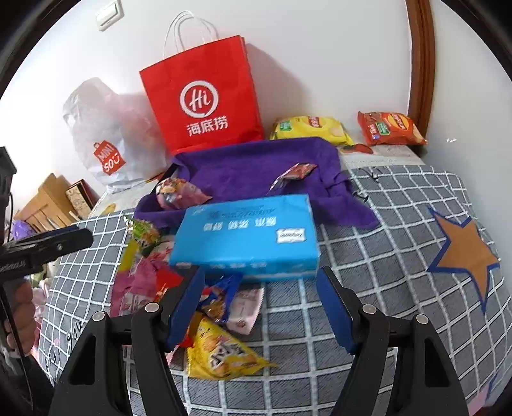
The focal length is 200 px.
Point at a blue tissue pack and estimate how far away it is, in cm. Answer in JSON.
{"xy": [262, 239], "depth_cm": 18.9}
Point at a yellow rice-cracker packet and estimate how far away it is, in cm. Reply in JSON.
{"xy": [329, 129], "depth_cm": 40.1}
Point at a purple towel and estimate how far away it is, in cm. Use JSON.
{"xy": [233, 172], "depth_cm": 38.4}
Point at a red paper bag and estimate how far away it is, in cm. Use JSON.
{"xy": [201, 94], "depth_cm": 33.3}
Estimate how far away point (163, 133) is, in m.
0.39
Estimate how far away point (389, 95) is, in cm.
38.6
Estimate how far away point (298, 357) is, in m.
0.15
